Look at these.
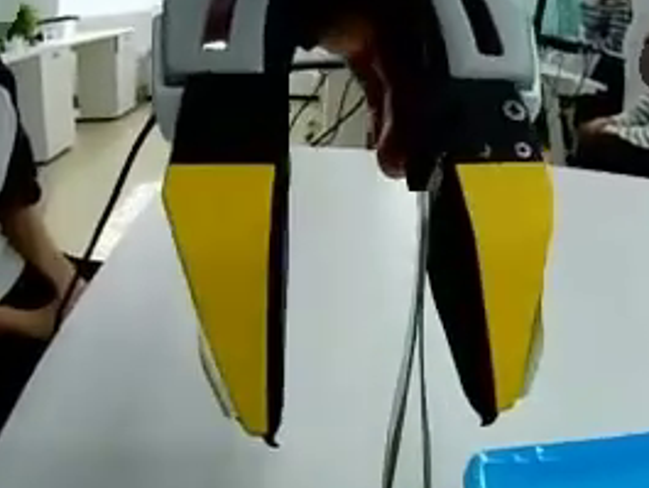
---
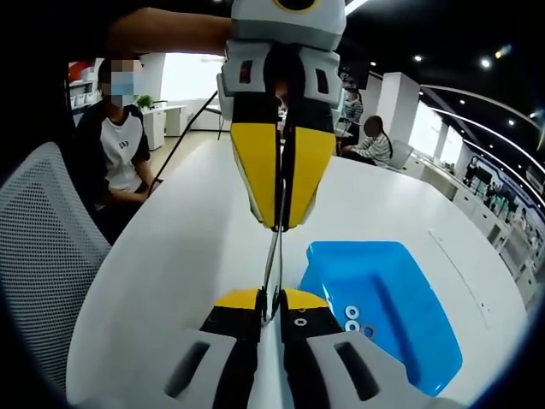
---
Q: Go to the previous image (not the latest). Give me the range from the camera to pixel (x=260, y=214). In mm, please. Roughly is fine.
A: 93 mm
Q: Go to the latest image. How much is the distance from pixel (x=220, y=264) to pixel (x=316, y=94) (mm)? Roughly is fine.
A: 173 mm
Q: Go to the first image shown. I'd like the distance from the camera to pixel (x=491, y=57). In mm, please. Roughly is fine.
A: 110 mm
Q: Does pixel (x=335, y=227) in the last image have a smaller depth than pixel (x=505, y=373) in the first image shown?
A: Nope
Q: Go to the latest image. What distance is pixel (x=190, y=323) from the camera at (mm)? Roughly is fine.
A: 115 mm
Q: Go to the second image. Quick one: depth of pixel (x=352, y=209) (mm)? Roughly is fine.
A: 323 mm
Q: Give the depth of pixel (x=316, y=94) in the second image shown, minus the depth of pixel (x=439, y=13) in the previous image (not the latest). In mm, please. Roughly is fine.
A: -27 mm
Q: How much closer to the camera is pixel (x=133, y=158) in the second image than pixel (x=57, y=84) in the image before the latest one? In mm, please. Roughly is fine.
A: 2330 mm
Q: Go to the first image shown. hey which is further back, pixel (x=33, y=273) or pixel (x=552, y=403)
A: Pixel (x=33, y=273)
